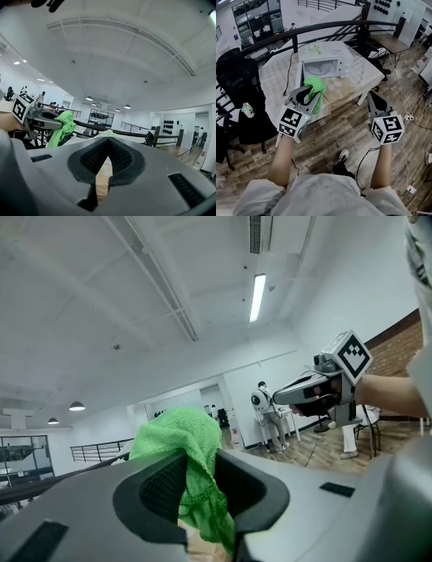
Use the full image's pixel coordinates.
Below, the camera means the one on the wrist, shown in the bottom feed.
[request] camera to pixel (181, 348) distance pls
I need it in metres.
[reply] Approximately 3.663 metres.
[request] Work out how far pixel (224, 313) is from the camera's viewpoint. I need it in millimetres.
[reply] Maybe 3032 millimetres.
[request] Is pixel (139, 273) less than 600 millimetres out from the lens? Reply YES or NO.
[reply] NO.
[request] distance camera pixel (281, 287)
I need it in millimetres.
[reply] Depth: 2205 millimetres.
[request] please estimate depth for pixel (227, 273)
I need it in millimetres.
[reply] Roughly 1892 millimetres from the viewpoint.
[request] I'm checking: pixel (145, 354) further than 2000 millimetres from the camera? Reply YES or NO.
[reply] YES.
